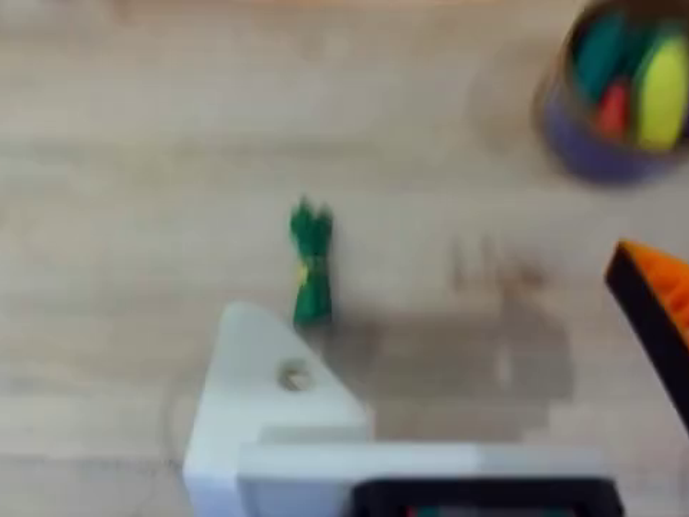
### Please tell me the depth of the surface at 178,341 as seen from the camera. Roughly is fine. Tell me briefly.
The depth of the surface at 178,341 is 0.43 m.

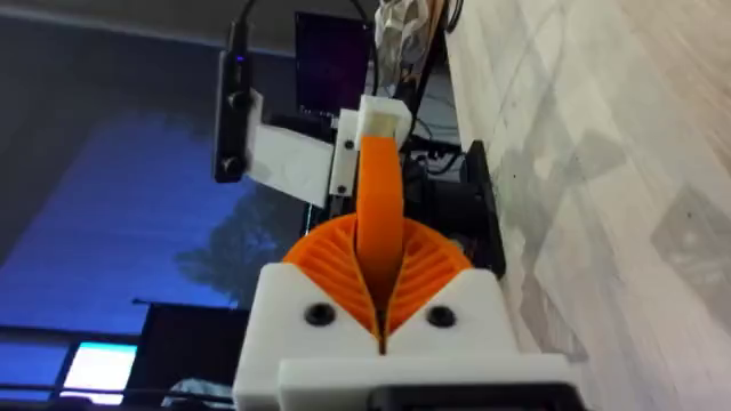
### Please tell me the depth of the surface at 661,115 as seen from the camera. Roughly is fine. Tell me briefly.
The depth of the surface at 661,115 is 0.26 m.

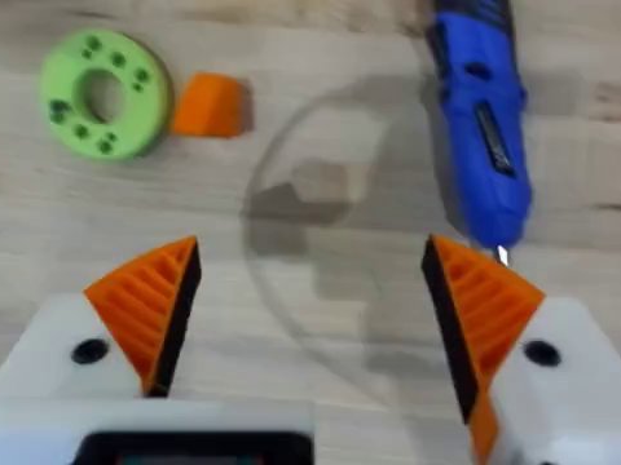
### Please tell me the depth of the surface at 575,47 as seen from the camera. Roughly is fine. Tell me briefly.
The depth of the surface at 575,47 is 0.32 m.

